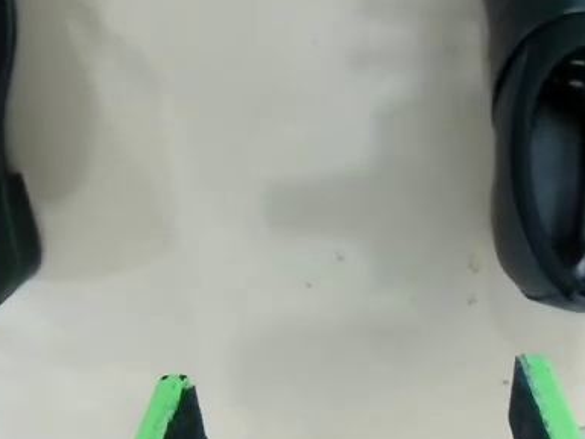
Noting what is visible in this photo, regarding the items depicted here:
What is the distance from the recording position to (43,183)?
0.340 m

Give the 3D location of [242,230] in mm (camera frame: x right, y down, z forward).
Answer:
(-29, 6, 322)

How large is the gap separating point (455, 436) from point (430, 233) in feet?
0.463

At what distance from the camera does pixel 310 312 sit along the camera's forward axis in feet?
1.073

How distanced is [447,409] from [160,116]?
0.253 m

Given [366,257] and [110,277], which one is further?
[110,277]

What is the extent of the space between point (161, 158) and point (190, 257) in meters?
0.062

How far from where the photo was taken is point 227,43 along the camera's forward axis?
0.297 m

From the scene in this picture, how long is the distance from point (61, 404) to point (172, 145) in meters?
0.225

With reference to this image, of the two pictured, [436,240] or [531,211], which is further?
[436,240]

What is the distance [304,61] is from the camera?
29.2 centimetres

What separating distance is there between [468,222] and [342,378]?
126mm

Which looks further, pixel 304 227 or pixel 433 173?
pixel 304 227

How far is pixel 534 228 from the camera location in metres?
0.206

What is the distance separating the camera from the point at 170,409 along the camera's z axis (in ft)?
0.384

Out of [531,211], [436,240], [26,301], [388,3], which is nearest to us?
[531,211]

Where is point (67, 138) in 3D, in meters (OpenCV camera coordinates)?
(-0.143, -0.052, 0.328)

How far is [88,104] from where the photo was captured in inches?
12.61

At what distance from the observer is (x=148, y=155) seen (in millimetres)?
321

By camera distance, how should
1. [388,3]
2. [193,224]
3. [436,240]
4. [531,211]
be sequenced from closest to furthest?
[531,211] → [388,3] → [436,240] → [193,224]

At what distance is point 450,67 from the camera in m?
0.278

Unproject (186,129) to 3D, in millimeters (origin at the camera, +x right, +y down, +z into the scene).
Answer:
(-62, -52, 313)
